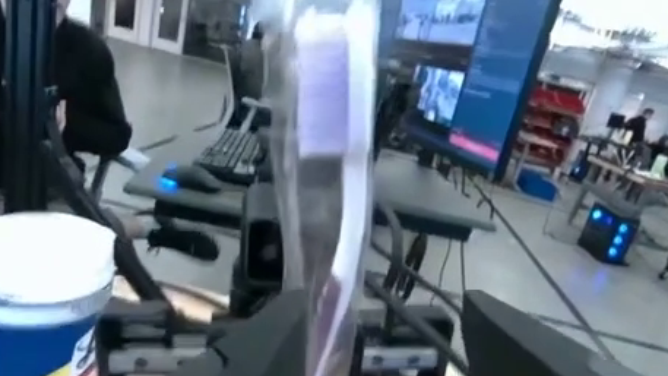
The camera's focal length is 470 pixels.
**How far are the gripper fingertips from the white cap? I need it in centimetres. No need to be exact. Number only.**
35

